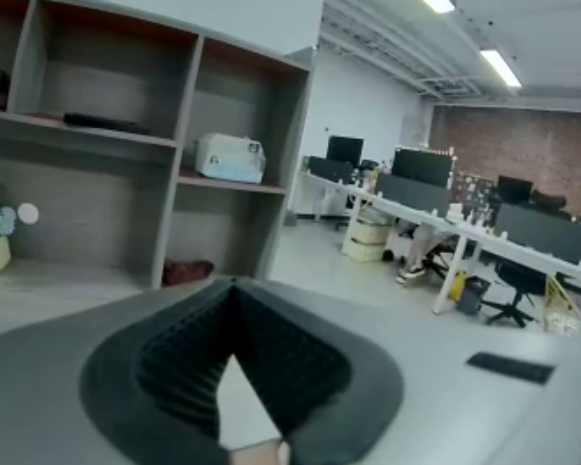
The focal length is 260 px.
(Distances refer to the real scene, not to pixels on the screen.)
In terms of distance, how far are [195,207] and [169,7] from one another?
0.462m

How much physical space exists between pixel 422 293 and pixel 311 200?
201.5cm

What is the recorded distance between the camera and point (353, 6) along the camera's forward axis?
2219 millimetres

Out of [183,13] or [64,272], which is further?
[64,272]

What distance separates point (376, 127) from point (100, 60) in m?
4.496

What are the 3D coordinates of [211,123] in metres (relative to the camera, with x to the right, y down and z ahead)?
(-0.173, -0.239, 0.536)

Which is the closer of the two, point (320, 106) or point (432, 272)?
point (432, 272)

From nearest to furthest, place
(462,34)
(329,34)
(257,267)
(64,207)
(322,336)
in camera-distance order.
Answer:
(322,336), (64,207), (257,267), (462,34), (329,34)

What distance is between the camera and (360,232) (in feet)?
9.776

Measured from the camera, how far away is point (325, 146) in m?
3.836

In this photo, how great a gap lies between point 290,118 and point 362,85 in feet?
13.114

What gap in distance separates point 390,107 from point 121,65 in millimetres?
4739

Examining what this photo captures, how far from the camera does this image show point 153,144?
1.581ft

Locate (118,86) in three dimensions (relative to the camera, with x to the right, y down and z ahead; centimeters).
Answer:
(-34.0, -27.9, 39.7)

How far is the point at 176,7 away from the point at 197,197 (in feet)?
1.433

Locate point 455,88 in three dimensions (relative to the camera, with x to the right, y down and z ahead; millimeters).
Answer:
(3035, -2277, 4011)

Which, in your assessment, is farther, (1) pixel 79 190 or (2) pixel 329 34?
(2) pixel 329 34

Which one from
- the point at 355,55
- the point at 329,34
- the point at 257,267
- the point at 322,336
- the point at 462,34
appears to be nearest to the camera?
the point at 322,336

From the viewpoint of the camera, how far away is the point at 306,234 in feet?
11.484

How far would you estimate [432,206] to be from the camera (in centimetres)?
226.3

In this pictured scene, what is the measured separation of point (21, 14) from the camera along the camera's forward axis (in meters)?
0.211

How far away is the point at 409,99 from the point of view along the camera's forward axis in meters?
4.427

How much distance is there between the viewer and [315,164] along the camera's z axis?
3.547 metres
